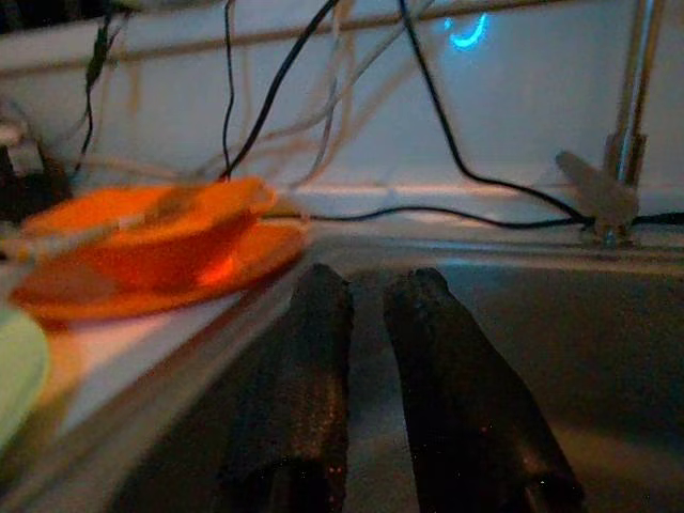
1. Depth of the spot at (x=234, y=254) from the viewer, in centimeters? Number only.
36.4
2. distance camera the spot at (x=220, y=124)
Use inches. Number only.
19.3
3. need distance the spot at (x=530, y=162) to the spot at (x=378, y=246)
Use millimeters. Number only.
162
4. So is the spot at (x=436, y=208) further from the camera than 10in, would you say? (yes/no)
yes
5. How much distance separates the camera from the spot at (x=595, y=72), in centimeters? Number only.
35.7
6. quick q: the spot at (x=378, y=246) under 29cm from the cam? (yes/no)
no
